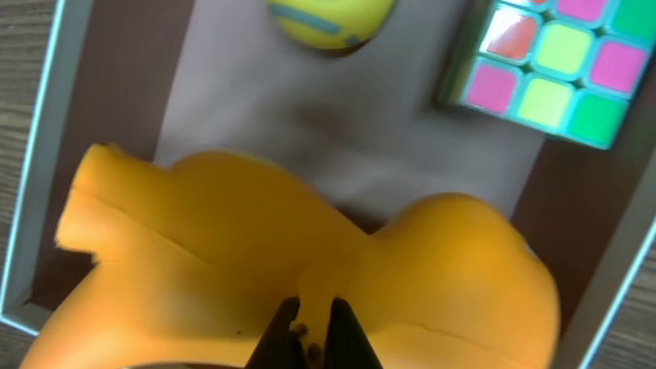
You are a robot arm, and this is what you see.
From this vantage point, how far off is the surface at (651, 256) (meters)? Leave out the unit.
0.218
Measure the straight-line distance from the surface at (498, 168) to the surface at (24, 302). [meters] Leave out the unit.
0.218
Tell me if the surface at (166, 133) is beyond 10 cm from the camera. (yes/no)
yes
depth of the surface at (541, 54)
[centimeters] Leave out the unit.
15.1
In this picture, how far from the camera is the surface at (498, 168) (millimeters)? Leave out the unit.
216
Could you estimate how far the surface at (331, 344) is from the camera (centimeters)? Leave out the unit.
7.3
